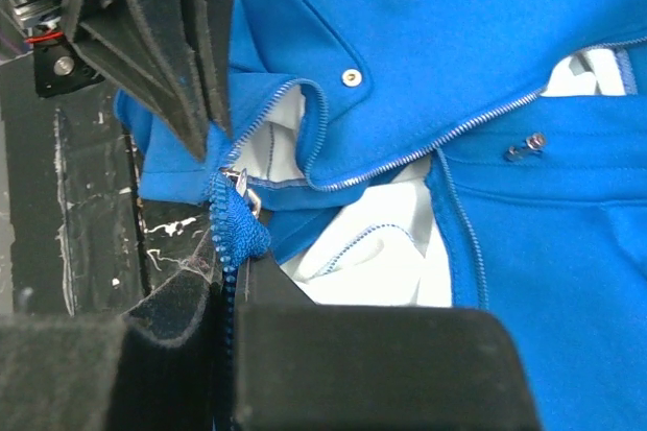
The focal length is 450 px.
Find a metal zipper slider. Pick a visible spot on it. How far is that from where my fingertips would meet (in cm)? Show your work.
Where the fingertips would meet: at (236, 239), depth ≈ 14.9 cm
Metal zipper slider: at (534, 143), depth ≈ 26.7 cm
Ahead = object depth - fingertip depth = 26.7 - 14.9 = 11.8 cm
Right of the fingertips ≈ 17.1 cm
Down from the fingertips ≈ -4.2 cm
Distance = √(ahead² + right² + down²) = √(11.8² + 17.1² + (-4.2)²) = 21.2 cm
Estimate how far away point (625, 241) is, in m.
0.260
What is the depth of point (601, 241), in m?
0.256
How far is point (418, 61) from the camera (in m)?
0.316
